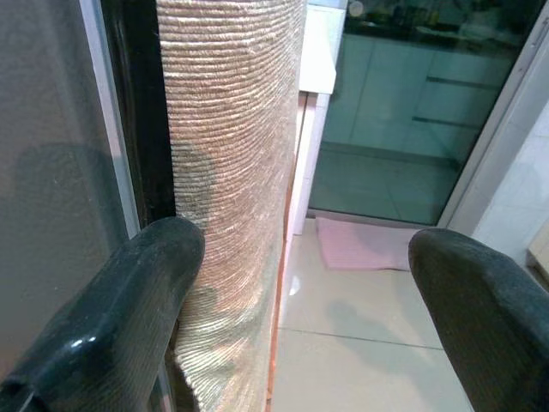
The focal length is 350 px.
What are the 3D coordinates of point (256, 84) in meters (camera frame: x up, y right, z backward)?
(0.038, -0.006, -0.106)

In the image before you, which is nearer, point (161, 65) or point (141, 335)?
point (141, 335)

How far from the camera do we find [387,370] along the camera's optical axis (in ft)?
3.195

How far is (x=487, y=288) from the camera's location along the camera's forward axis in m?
0.068

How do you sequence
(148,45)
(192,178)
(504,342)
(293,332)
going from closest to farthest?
1. (504,342)
2. (148,45)
3. (192,178)
4. (293,332)

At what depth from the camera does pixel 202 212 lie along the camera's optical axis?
116mm

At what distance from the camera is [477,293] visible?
0.231ft

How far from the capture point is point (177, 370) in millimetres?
144

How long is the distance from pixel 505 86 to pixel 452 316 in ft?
4.591

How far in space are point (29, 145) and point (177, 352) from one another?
91 millimetres

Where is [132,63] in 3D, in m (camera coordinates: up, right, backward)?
(0.036, -0.036, -0.086)

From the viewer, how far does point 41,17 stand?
0.090m

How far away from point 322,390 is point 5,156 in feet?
3.219

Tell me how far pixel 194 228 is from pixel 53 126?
0.054 meters

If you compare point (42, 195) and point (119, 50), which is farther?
point (42, 195)

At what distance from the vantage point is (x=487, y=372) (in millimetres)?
68

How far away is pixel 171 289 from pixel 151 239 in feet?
0.041

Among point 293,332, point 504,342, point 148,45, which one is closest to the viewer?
point 504,342

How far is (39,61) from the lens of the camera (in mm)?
92

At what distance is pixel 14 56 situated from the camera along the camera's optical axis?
0.310ft

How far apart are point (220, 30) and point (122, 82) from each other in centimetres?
2.9

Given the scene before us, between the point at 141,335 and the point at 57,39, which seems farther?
the point at 57,39

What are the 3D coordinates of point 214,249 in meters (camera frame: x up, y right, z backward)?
(-0.014, -0.022, -0.123)
